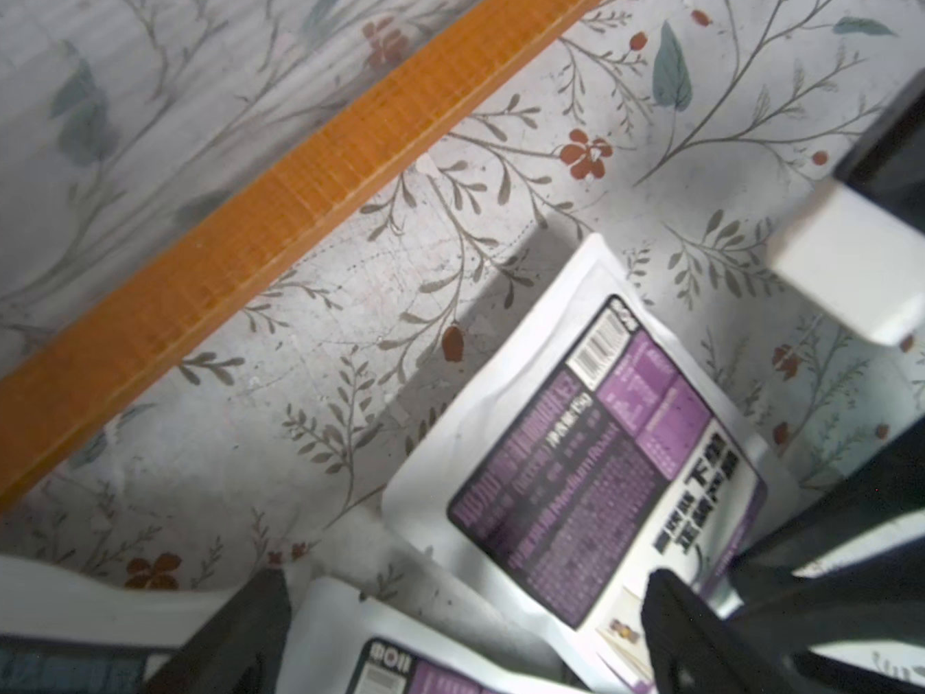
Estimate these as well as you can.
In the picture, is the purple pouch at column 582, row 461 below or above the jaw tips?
above
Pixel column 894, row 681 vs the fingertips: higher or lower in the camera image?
lower
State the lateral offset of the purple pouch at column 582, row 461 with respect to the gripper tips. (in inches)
1.5 inches right
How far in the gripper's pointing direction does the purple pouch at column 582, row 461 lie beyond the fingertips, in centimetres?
4.7 centimetres
